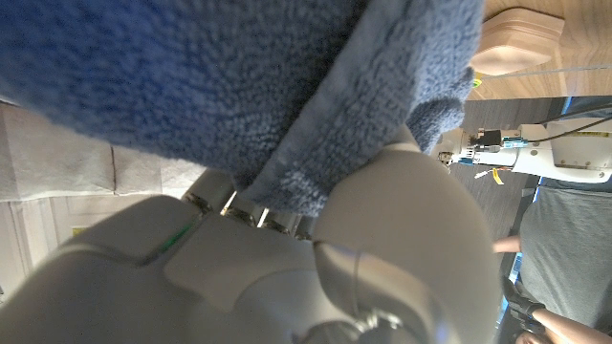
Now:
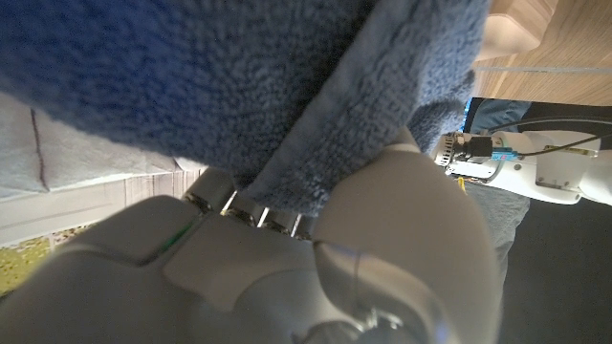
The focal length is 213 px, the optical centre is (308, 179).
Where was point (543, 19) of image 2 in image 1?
[549, 40]
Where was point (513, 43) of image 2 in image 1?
[527, 59]
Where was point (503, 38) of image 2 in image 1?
[515, 58]
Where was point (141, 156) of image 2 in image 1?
hidden
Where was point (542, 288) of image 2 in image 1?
out of view
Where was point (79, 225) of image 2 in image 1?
hidden
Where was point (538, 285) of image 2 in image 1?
out of view
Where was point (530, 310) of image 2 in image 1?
out of view
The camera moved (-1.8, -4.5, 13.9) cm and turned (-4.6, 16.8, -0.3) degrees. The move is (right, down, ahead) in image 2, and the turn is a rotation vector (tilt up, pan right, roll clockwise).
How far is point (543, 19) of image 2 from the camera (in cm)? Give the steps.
Match in image 1: (549, 40)
Lens distortion: small, but non-square pixels can throw off triangulation
Estimated depth ≈ 24.0 cm
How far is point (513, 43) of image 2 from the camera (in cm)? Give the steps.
Match in image 1: (527, 59)
Lens distortion: small, but non-square pixels can throw off triangulation
Estimated depth ≈ 25.8 cm
